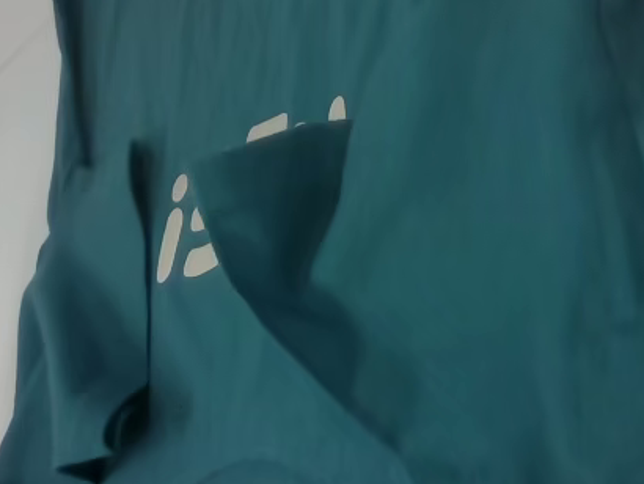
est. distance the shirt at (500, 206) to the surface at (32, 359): 32.2 centimetres.
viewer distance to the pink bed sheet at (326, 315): Not in this picture.
